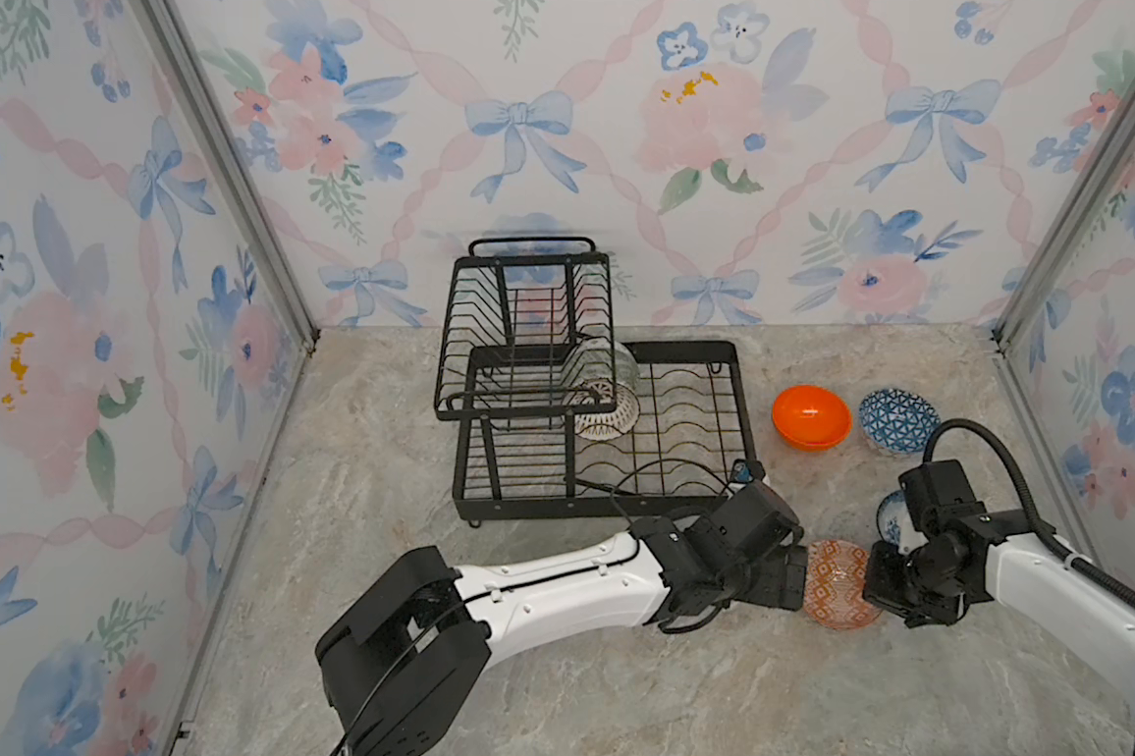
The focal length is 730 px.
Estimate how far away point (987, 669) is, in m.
0.878
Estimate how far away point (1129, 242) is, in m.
0.971
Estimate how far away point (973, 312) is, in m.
1.235
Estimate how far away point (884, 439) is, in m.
1.081
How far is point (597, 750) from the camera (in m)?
0.826
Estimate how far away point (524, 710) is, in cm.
85.0
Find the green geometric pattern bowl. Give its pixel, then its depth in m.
(621, 364), 1.102 m
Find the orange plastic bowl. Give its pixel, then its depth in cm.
(809, 418), 106.8 cm
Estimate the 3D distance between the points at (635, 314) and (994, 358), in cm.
59.7
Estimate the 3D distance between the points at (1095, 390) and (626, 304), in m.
0.703
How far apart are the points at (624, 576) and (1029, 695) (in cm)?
59.6
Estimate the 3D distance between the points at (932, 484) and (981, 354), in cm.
57.1
